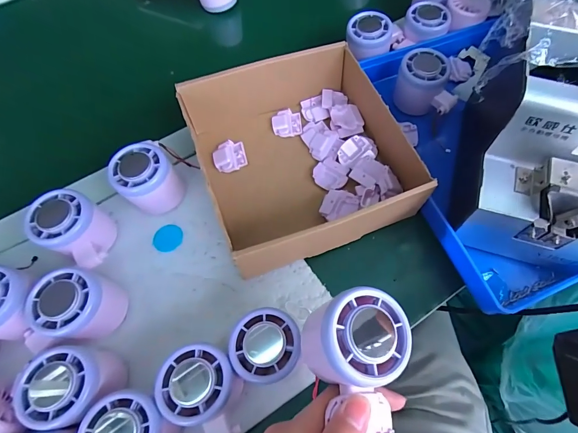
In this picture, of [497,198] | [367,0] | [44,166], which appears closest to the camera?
[497,198]

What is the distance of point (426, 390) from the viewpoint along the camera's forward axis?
40.0cm

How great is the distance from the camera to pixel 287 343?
26.3 cm

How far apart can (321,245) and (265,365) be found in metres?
0.13

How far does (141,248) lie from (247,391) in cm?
17.4

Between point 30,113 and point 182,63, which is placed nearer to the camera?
point 30,113

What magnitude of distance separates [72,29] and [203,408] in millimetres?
1213

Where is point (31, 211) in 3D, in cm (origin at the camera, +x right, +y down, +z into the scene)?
(-22.6, -0.4, 32.6)

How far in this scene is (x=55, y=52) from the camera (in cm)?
104.2

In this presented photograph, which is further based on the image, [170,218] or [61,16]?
[61,16]

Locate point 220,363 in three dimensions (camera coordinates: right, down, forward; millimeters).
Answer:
(-50, 110, 261)

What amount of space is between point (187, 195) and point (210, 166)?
4.0cm

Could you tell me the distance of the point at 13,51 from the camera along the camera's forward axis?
92.9cm

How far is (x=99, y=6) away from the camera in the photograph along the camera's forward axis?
3.459 ft

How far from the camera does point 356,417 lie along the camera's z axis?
0.18 metres

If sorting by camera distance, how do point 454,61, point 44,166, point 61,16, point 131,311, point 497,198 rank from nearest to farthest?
point 497,198 < point 131,311 < point 454,61 < point 61,16 < point 44,166

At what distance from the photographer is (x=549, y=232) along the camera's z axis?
0.854 ft

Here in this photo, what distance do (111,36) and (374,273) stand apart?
1.22 meters

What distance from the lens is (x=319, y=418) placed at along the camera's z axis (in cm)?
19.6

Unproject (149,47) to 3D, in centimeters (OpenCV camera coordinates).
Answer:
(-46.9, -57.8, 121.1)

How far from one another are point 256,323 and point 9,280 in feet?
0.68

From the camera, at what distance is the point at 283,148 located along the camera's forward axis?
15.81 inches
